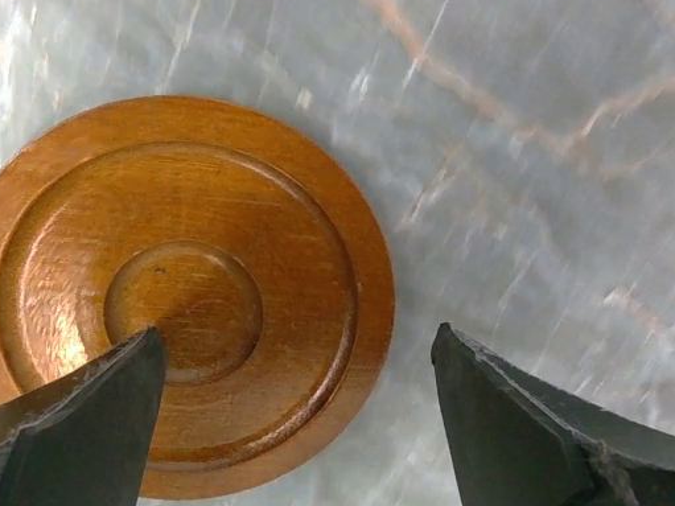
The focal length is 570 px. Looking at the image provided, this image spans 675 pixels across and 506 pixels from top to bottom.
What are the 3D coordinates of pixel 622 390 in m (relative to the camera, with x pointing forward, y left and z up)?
(0.188, -0.092, -0.045)

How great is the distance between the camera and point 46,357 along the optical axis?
147mm

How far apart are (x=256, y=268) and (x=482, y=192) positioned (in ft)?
0.214

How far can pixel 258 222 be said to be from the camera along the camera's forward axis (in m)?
0.148

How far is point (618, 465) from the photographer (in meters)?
0.064

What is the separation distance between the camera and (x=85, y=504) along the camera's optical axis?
0.305 feet

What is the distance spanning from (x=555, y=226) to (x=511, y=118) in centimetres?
3.4

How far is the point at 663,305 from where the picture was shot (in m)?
0.182

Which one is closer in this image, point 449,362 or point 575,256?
point 449,362

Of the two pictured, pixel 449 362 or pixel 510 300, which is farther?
pixel 510 300

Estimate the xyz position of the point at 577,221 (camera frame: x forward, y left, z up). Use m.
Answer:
(0.168, -0.069, 0.009)

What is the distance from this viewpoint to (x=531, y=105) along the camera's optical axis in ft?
0.512

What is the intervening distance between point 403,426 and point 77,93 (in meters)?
0.130

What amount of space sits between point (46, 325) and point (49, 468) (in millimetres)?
74

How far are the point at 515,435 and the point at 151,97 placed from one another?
0.109 meters

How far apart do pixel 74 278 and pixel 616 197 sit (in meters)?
0.151

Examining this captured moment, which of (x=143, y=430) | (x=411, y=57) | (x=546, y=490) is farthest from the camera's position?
(x=411, y=57)

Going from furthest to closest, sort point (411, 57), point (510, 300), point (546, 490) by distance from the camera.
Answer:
point (510, 300) > point (411, 57) > point (546, 490)

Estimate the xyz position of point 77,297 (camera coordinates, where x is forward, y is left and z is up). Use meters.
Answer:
(0.145, 0.068, -0.012)

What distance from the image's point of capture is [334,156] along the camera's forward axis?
150 millimetres

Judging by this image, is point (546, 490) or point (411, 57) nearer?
point (546, 490)

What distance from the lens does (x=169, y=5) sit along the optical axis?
0.435 feet

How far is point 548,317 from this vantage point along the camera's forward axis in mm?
175
